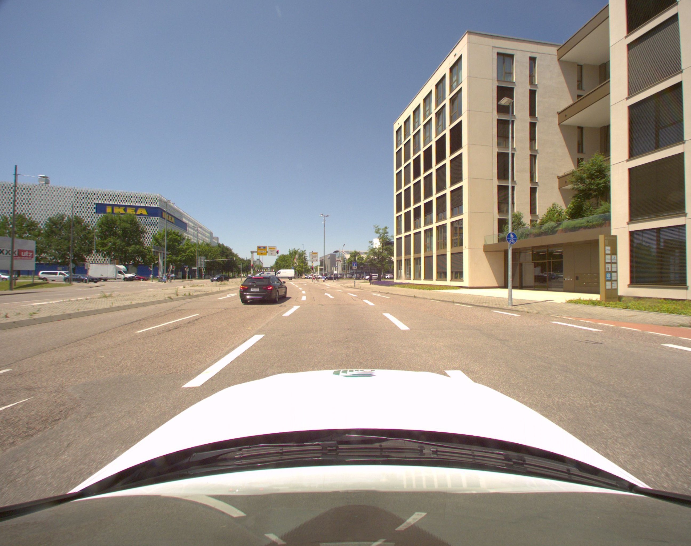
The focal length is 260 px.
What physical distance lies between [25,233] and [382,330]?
374 ft

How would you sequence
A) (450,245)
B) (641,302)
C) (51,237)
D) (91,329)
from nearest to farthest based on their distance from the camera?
(91,329) < (641,302) < (450,245) < (51,237)

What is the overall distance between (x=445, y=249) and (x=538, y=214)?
1012 cm

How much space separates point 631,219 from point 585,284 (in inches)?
285

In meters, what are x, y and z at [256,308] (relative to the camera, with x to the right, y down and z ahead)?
(-4.04, 1.58, 11.18)

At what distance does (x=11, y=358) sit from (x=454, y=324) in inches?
376

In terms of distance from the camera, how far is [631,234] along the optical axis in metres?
14.6

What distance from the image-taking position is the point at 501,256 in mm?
26949

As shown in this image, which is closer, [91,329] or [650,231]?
[91,329]

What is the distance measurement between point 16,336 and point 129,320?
2.36m

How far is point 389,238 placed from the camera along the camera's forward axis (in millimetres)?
54543

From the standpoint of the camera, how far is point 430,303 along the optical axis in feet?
44.6

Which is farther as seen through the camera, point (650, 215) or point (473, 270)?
point (473, 270)

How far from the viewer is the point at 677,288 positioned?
1281 centimetres

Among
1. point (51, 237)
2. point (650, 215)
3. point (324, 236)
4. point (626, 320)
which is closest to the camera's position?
point (626, 320)

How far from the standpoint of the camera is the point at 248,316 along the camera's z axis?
9.12 meters

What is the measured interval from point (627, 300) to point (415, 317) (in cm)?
1100

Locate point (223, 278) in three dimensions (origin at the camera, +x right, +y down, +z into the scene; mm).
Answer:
(-25043, 1339, 50920)

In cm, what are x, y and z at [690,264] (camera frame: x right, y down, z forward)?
(1631, -31, 1240)

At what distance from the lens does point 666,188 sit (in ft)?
43.5

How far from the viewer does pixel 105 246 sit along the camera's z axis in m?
72.8

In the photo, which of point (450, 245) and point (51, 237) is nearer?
point (450, 245)

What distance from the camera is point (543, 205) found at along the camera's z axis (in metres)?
27.9
